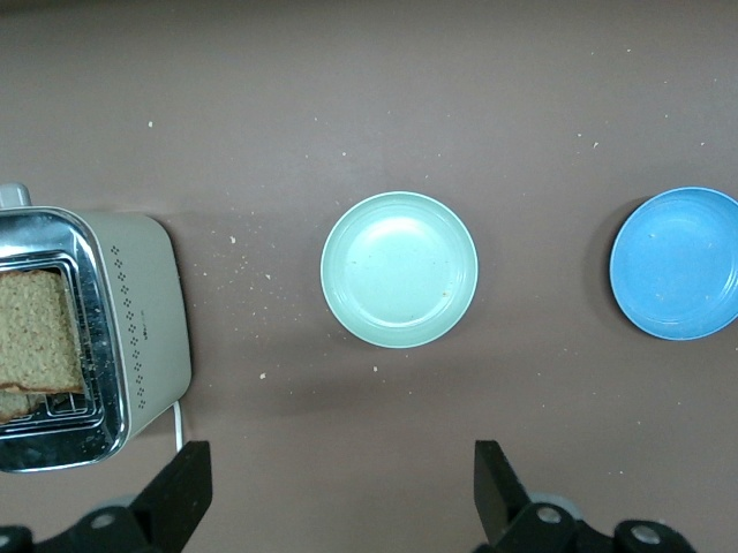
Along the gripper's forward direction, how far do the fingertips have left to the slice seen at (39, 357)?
22.6 cm
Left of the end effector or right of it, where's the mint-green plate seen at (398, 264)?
right
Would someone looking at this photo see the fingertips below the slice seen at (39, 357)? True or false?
true
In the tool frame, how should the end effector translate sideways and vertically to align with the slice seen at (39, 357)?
28.5 cm left, 2.5 cm down
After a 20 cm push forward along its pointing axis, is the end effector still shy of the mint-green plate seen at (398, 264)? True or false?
true
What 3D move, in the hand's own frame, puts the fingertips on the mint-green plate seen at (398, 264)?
4.3 cm right, 4.8 cm up, 42.3 cm forward
